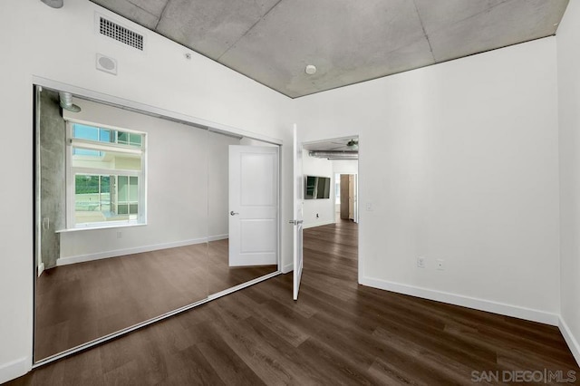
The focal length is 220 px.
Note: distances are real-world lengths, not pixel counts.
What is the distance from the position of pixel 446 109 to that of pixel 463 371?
2.67m

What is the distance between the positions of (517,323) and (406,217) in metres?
1.45

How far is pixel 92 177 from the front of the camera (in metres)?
2.24

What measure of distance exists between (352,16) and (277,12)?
0.69 metres

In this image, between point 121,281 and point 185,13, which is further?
point 121,281

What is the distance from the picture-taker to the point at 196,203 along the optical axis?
154 inches

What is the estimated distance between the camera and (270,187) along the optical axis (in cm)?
377

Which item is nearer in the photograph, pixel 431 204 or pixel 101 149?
pixel 101 149

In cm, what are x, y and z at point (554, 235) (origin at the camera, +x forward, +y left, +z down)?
(221, -269, 43)

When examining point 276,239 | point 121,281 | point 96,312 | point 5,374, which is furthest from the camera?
point 276,239

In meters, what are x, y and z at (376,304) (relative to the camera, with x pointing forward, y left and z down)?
(2.62, -1.04, 1.35)

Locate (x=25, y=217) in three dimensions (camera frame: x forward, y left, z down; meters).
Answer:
(1.60, 1.95, 0.18)

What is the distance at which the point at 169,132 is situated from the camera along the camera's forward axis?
2822 millimetres

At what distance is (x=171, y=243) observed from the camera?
353cm

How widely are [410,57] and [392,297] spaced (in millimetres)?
2991

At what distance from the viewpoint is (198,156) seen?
3691 millimetres

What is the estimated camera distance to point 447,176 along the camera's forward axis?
2684 millimetres

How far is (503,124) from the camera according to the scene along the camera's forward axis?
2.40m

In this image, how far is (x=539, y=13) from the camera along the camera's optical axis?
6.29ft

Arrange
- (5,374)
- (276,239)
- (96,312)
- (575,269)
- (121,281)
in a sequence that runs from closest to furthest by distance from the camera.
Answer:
(5,374) < (575,269) < (96,312) < (121,281) < (276,239)

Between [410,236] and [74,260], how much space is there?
390cm

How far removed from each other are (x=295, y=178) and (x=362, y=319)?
1.79m

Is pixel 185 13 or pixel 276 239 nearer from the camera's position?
pixel 185 13
